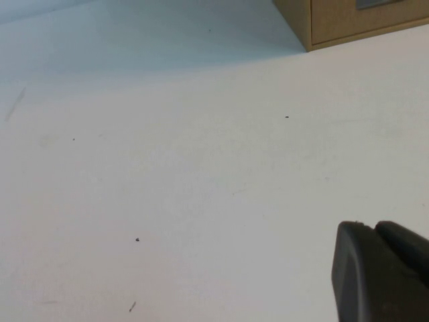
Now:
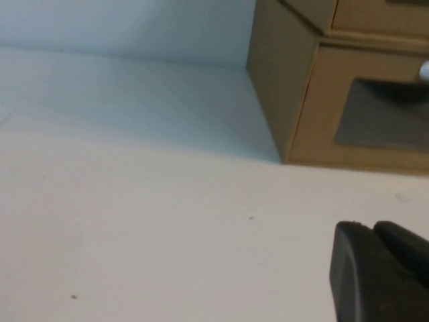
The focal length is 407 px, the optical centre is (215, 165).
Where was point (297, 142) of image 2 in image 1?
[316, 21]
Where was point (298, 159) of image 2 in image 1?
[322, 40]
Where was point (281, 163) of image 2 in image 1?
[304, 51]
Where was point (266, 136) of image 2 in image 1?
[282, 26]
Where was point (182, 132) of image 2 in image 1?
[192, 49]
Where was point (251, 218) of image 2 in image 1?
[282, 117]
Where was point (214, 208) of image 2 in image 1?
[243, 118]
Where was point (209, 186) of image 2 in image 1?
[232, 97]
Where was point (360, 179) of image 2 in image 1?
[396, 42]
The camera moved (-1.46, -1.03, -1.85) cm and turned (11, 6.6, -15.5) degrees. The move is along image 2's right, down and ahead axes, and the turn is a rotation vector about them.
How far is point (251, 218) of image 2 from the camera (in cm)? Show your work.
Same point in image 1: (282, 117)
Lens distortion: small
Without the rotation = (282, 117) rotated by (-11, -6.6, 15.5) degrees = (235, 208)
Disparity in x = 235 − 251 = -16 px
Pixels from centre = 235 − 215 = 20 px
Depth = (focal length × move right − pixels from centre × move ahead) ÷ disparity = (407 × (-1.46) − 20 × (-1.85)) ÷ (-16) = (-594.22 − (-37)) ÷ (-16) = -557.22 ÷ (-16) = 34.8 cm
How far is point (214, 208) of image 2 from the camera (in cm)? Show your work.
Same point in image 1: (243, 118)
Lens distortion: small
Without the rotation = (243, 118) rotated by (-11, -6.6, 15.5) degrees = (197, 198)
Disparity in x = 197 − 214 = -17 px
Pixels from centre = 197 − 215 = -18 px
Depth = (focal length × move right − pixels from centre × move ahead) ÷ disparity = (407 × (-1.46) − (-18) × (-1.85)) ÷ (-17) = (-594.22 − 33.3) ÷ (-17) = -627.52 ÷ (-17) = 36.9 cm
